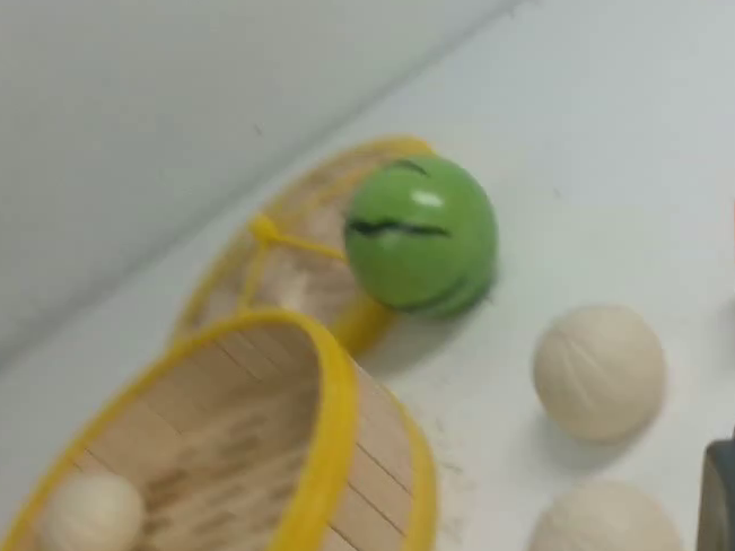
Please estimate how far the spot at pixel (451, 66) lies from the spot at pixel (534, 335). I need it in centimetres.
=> Just about 35.2 cm.
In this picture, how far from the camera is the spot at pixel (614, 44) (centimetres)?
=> 59.9 cm.
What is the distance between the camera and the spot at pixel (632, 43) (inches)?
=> 23.0 in or so.
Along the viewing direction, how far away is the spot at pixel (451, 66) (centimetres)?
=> It's about 75.2 cm away.
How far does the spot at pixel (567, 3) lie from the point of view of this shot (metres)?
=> I'd say 0.691 m.
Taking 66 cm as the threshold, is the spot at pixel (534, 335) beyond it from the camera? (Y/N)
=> N
